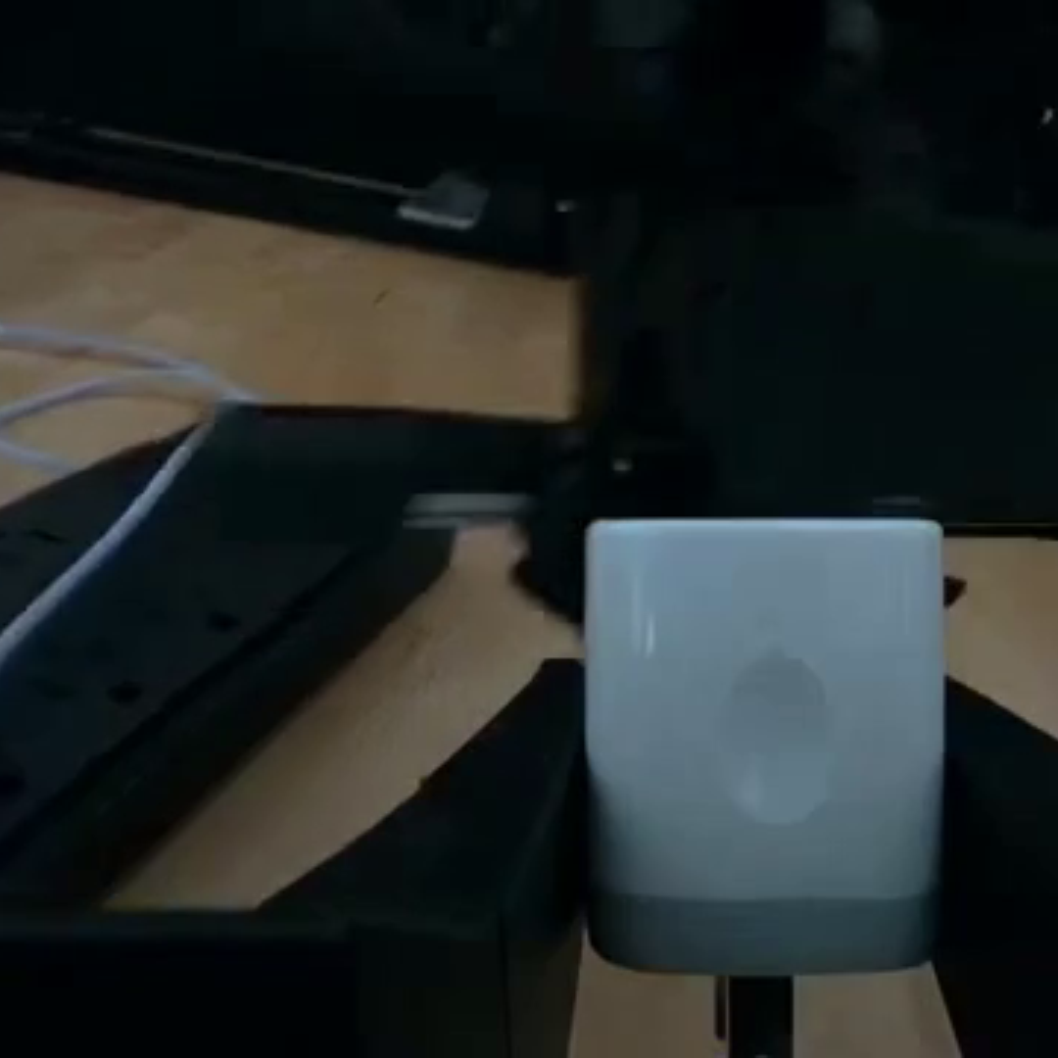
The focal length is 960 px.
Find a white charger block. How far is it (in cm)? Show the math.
Location: (765, 621)
Edge pixels: (764, 521), (764, 974)
Span in pixels = 974 − 521 = 453 px
Real span ≈ 3.9 cm
Distance = focal length × real span ÷ span in pixels = 960 × 3.9 ÷ 453 = 8.3 cm
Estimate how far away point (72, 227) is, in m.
0.544
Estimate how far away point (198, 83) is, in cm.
89.1
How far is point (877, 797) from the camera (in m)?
0.082
